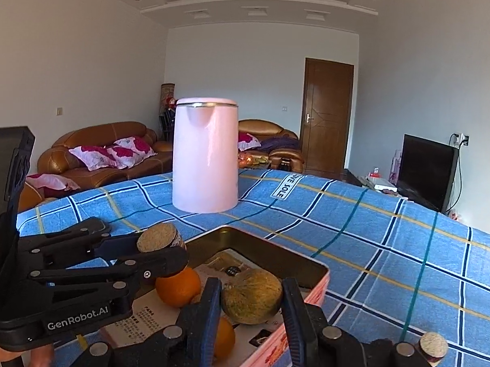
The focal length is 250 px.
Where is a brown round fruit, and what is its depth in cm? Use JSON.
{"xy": [254, 296], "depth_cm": 10.2}
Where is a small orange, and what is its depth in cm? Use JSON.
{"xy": [177, 289], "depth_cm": 22.3}
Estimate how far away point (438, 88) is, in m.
1.357
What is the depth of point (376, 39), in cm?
249.6
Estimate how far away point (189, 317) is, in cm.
8.7
